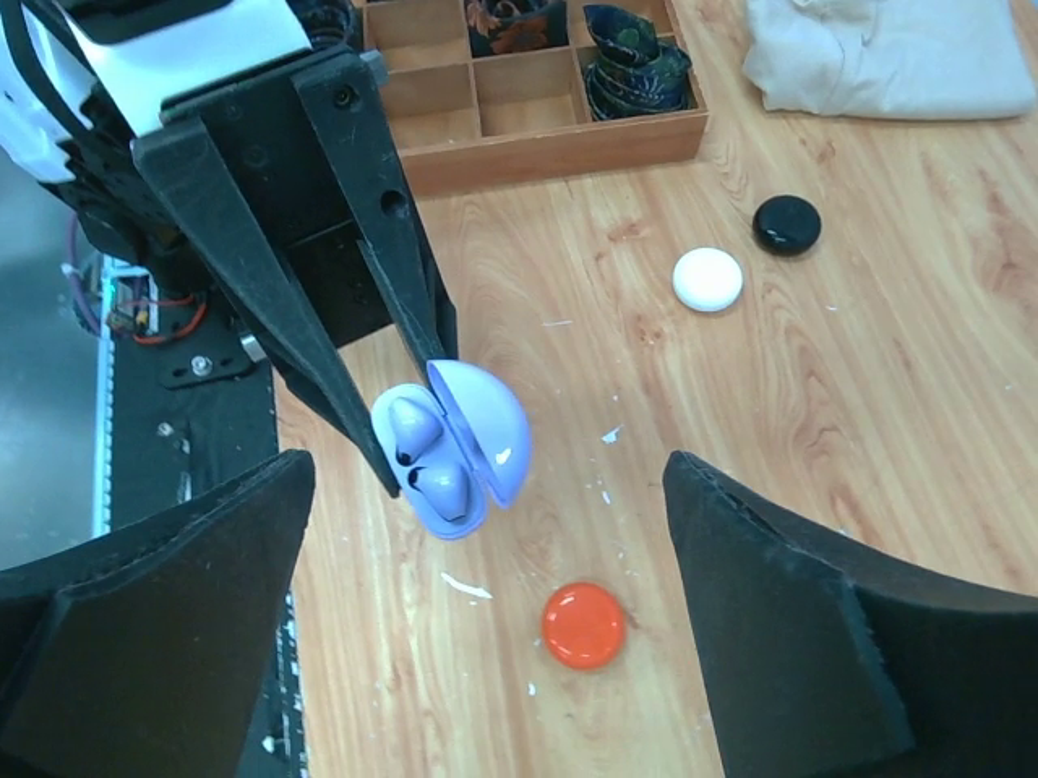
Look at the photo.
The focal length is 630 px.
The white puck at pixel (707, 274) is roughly 4.8 centimeters across.
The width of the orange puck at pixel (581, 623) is 4.7 centimeters.
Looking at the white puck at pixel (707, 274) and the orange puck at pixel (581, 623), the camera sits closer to the orange puck.
